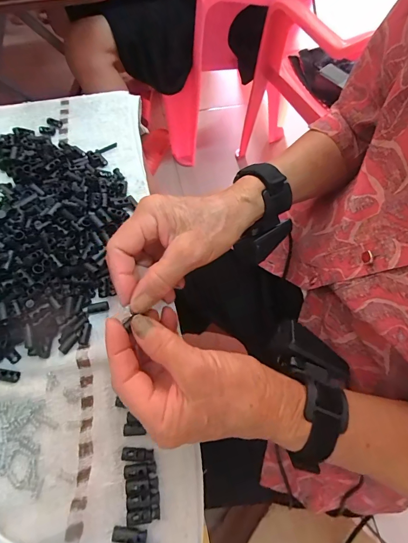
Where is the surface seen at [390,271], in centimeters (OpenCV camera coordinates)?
(15.1, -0.2, 27.7)

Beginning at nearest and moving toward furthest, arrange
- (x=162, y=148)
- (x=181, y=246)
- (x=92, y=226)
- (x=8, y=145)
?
(x=181, y=246)
(x=92, y=226)
(x=8, y=145)
(x=162, y=148)

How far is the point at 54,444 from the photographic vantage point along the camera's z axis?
11.83 inches

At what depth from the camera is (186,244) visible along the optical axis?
0.26m

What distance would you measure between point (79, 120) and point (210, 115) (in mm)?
795

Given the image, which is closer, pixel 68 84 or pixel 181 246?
pixel 181 246

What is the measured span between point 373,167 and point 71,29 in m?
0.67

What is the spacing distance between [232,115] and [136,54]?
1.673 ft

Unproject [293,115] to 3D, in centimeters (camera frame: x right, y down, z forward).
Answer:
(28.6, -50.4, 102.8)

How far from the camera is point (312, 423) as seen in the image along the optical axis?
0.26 metres

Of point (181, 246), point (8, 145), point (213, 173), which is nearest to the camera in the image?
point (181, 246)

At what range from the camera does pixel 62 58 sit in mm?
1103

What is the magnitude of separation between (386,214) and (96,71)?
26.38 inches

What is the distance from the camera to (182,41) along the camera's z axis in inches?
27.78

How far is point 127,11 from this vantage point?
0.63m

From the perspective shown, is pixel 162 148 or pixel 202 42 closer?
pixel 202 42

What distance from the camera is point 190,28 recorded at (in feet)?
2.26

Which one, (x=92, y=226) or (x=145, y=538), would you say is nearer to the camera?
(x=145, y=538)

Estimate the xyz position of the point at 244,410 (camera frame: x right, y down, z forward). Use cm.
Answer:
(2.7, 8.9, 24.0)

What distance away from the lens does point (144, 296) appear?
0.27 metres

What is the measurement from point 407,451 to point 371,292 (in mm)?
117

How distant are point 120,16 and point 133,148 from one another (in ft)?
1.43

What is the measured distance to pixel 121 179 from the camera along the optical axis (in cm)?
38.9
